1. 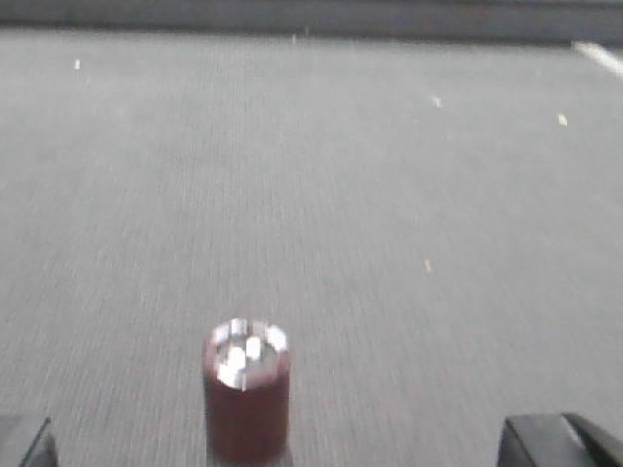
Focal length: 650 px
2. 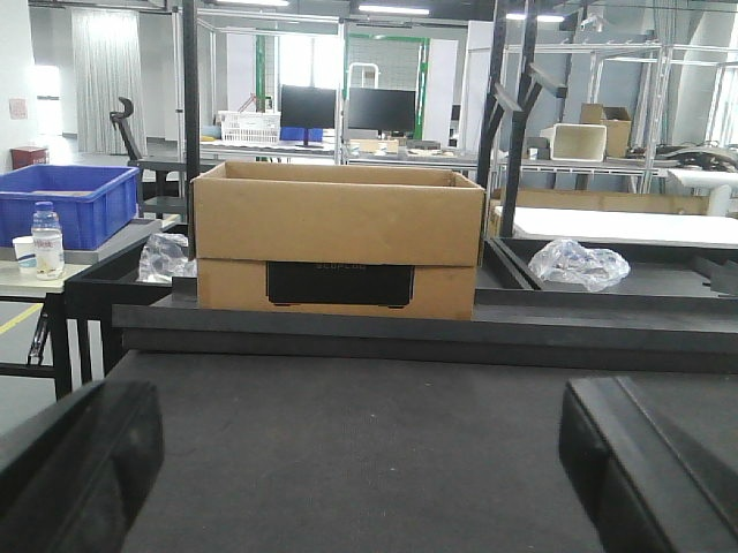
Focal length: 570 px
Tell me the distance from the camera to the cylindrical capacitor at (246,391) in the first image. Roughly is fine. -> ~21 cm
